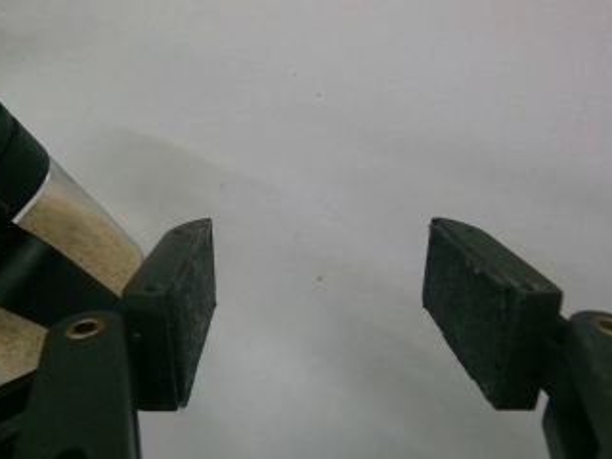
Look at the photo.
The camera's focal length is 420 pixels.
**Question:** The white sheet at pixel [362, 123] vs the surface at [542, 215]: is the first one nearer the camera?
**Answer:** No

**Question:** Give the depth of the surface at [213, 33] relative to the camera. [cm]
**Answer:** About 27.3 centimeters

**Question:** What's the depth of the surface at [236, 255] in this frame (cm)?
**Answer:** About 17.6 centimeters

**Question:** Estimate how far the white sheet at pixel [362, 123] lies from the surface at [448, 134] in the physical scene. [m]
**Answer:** About 0.040 meters

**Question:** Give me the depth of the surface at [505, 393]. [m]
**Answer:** About 0.072 meters

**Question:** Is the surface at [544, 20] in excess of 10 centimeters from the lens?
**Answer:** Yes

